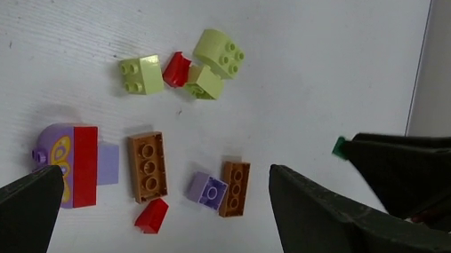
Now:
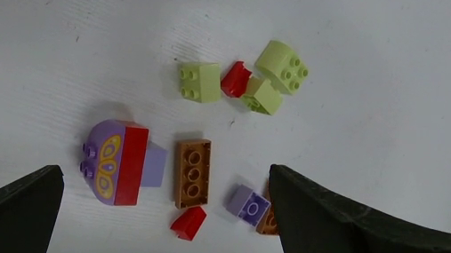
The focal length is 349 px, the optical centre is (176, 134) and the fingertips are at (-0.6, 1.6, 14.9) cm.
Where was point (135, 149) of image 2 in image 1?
[86, 149]
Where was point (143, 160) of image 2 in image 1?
[96, 159]
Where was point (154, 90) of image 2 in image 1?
[97, 89]
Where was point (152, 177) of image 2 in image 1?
[108, 175]
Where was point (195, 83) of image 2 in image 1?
[137, 77]
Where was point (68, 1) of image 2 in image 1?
out of view
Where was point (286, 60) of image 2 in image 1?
[222, 46]
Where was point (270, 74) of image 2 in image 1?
[209, 60]
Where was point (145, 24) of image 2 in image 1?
[79, 24]
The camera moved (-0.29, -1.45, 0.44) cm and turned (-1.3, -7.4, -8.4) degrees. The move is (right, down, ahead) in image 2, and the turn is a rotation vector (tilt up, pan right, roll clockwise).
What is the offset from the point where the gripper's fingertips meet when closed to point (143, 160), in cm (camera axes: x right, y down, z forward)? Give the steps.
In image 1: (96, 159)
Lens distortion: small
Corrected for the turn = (96, 159) rotated by (1.3, 7.4, 8.4) degrees = (140, 142)
Parallax in y = 142 - 160 = -18 px
Pixels from centre = 142 - 134 = 8 px
Depth = (focal length * move down - pixels from centre * move ahead) / parallax = (349 * (-1.45) - 8 * 0.44) / (-18) = (-506.05 - 3.52) / (-18) = -509.57 / (-18) = 28.3 cm
Right of the camera = (x - centre x) * depth / focal length = (143 - 176) * 28.3 / 349 = -2.7 cm
Down from the camera = (y - centre y) * depth / focal length = (160 - 134) * 28.3 / 349 = 2.1 cm
From the fingertips = (right, down, depth) - fingertips = (-2.7, 2.1, 28.3) - (-0.6, 1.6, 14.9) = (-2.1, 0.5, 13.4) cm
Between the fingers? no
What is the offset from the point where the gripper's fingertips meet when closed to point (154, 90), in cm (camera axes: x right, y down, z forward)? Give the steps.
In image 1: (97, 89)
Lens distortion: small
Corrected for the turn = (97, 89) rotated by (1.3, 7.4, 8.4) degrees = (151, 74)
Parallax in y = 74 - 90 = -16 px
Pixels from centre = 74 - 134 = -60 px
Depth = (focal length * move down - pixels from centre * move ahead) / parallax = (349 * (-1.45) - (-60) * 0.44) / (-16) = (-506.05 - (-26.4)) / (-16) = -479.65 / (-16) = 30.0 cm
Right of the camera = (x - centre x) * depth / focal length = (154 - 176) * 30.0 / 349 = -1.9 cm
Down from the camera = (y - centre y) * depth / focal length = (90 - 134) * 30.0 / 349 = -3.8 cm
From the fingertips = (right, down, depth) - fingertips = (-1.9, -3.8, 30.0) - (-0.6, 1.6, 14.9) = (-1.3, -5.4, 15.1) cm
Between the fingers? no
